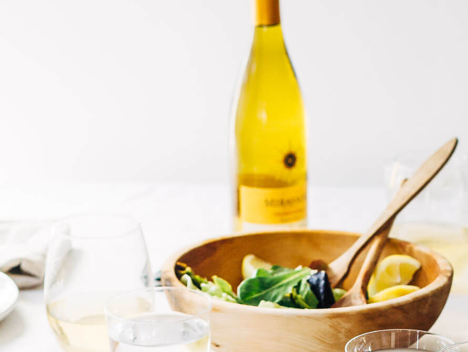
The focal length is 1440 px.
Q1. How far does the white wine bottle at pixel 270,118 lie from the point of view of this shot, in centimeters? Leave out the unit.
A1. 153.5

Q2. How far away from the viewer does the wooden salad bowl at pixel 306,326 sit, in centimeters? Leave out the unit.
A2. 115.4

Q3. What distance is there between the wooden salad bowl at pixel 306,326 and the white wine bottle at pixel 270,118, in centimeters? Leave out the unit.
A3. 45.1

